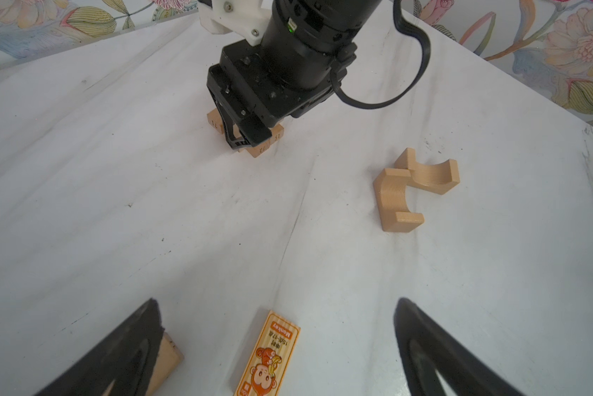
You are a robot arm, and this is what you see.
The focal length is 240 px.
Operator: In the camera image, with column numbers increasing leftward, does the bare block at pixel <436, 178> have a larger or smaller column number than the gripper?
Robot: Smaller
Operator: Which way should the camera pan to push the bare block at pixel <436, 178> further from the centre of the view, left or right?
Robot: Left
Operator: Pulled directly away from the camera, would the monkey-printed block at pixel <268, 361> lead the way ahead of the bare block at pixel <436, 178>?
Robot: No
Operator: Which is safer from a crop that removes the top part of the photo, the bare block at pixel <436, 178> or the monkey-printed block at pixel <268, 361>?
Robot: The monkey-printed block
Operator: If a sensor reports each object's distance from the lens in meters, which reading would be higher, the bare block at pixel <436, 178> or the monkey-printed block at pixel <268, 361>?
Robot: The bare block
